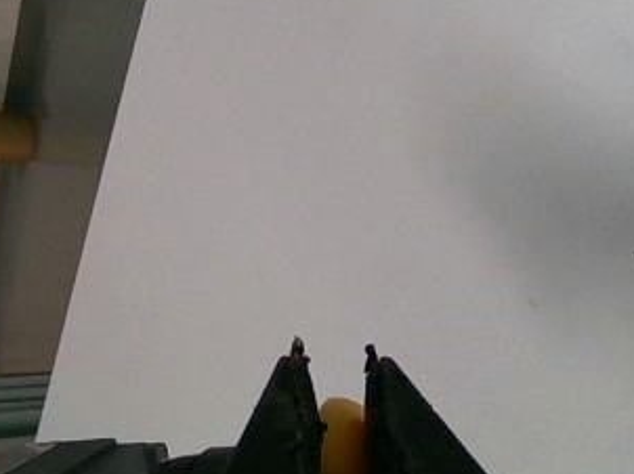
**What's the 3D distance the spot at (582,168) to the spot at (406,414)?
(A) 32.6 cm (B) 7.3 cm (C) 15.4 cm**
C

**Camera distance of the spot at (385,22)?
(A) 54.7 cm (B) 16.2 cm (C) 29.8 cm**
C

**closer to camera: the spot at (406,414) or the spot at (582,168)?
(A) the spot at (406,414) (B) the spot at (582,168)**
A

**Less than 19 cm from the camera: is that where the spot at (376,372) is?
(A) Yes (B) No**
A

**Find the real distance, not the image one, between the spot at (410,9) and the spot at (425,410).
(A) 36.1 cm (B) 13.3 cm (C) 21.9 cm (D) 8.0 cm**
C

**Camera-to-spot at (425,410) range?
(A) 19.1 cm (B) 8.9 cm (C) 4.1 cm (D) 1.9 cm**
B

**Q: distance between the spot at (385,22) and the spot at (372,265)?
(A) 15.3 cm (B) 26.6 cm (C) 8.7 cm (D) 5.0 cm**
C

